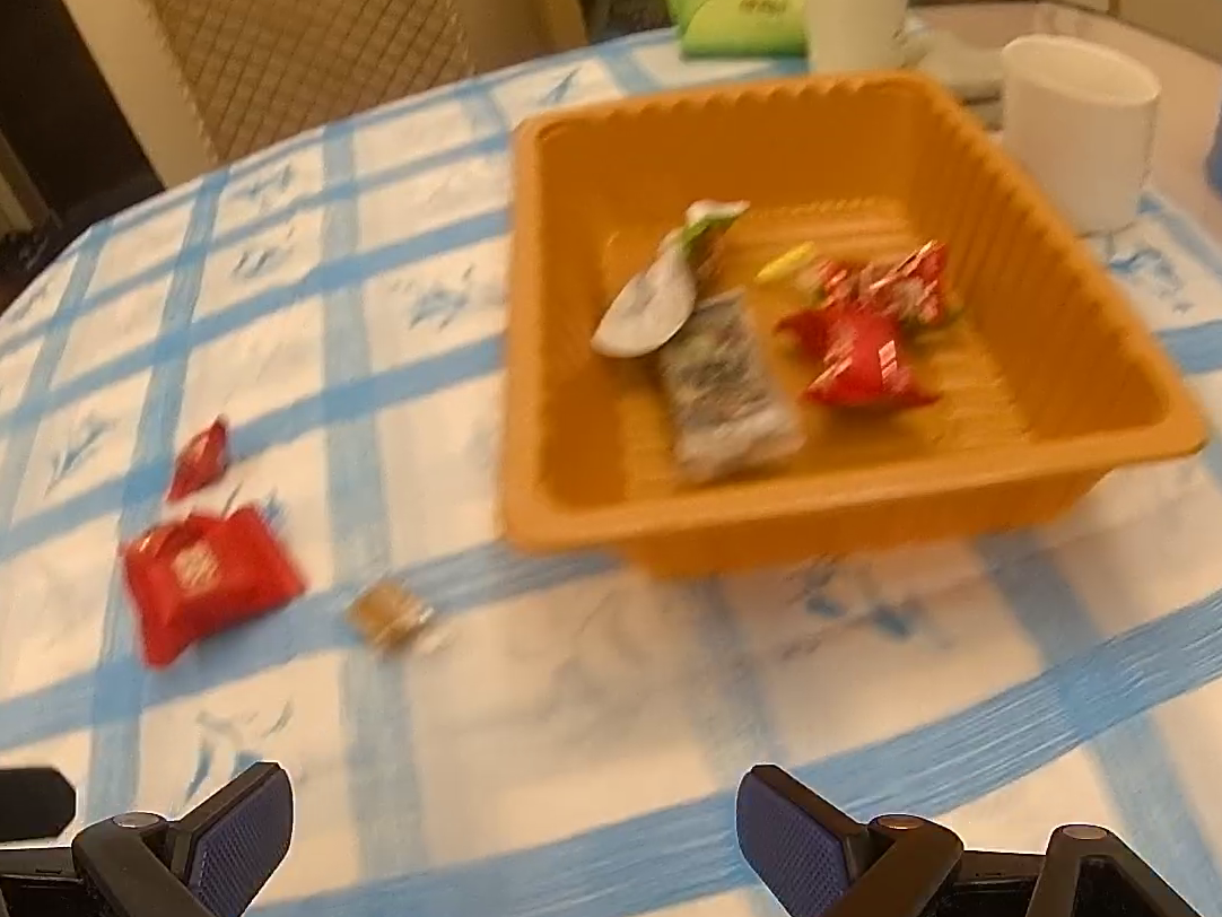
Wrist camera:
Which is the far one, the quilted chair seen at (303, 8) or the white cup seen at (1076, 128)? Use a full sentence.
Of the pair the quilted chair seen at (303, 8) and the white cup seen at (1076, 128), the one farther out is the quilted chair.
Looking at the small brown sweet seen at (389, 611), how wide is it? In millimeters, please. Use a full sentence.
The small brown sweet seen at (389, 611) measures 24 mm across.
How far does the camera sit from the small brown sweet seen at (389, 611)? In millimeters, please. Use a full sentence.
The camera sees the small brown sweet seen at (389, 611) at a depth of 291 mm.
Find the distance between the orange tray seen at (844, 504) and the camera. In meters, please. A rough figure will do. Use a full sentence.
The orange tray seen at (844, 504) is at a depth of 0.21 m.
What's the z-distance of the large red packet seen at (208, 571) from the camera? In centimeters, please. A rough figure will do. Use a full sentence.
Relative to the camera, the large red packet seen at (208, 571) sits at a depth of 30 cm.
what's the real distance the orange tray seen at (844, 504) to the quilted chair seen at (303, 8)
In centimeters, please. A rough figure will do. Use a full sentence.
The vector from the orange tray seen at (844, 504) to the quilted chair seen at (303, 8) has a length of 118 cm.
